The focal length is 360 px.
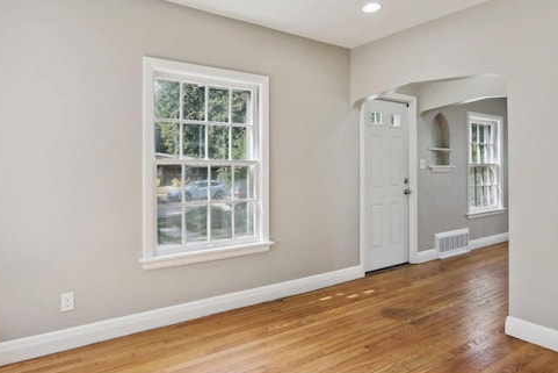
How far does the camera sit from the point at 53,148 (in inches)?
91.4

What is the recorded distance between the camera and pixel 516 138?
2887mm

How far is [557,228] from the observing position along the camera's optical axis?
2.74 m

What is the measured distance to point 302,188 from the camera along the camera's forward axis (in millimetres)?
3740

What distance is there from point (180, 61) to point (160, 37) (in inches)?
9.2

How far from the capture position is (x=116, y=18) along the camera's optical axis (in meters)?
2.52

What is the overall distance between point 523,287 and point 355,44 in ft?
8.83

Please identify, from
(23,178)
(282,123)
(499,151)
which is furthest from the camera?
(499,151)

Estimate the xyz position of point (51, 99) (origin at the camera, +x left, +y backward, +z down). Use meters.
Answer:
(1.57, -2.29, -0.60)

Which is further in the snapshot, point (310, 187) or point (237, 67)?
point (310, 187)

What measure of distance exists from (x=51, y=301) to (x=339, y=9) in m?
3.17

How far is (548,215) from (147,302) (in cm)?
302

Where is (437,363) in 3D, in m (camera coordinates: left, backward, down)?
(-1.01, -2.52, 1.13)

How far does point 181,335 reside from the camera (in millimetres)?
2733

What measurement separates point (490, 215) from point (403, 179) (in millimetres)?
2219

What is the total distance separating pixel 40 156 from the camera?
7.47 feet

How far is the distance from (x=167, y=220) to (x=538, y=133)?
2.87m

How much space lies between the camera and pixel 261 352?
2.55 metres

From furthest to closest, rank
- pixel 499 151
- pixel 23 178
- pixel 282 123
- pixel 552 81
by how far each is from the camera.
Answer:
pixel 499 151
pixel 282 123
pixel 552 81
pixel 23 178

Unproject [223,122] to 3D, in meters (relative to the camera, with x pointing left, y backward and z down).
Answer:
(0.51, -3.18, -0.58)

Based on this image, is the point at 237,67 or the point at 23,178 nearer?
the point at 23,178

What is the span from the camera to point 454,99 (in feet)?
15.0
